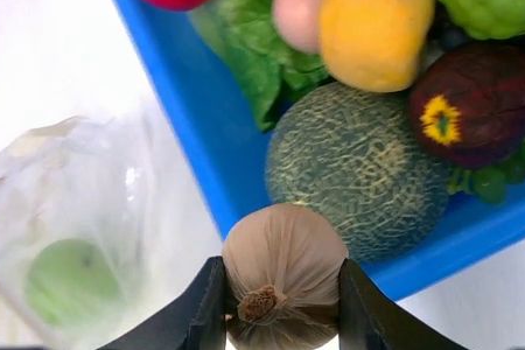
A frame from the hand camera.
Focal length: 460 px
(1) Sharing only one half of the picture, left or right, which half would mostly leave out the netted melon?
Solution: left
(2) Does moving the yellow fruit at pixel x=373, y=26 to the image centre require decreasing its x-coordinate?
Solution: yes
(3) If you covered the half of the photo that does show the netted melon, which half would stay visible, left or right?
Solution: left
(4) Which way would you flick the dark purple fruit at pixel x=480, y=98, right or left from the camera's view, to widen its gap to the yellow fruit at pixel x=373, y=26?
Solution: right
(5) In which direction, right or left, would the dark purple fruit at pixel x=480, y=98 travel across the frame if it were taken away from the middle?
Solution: right
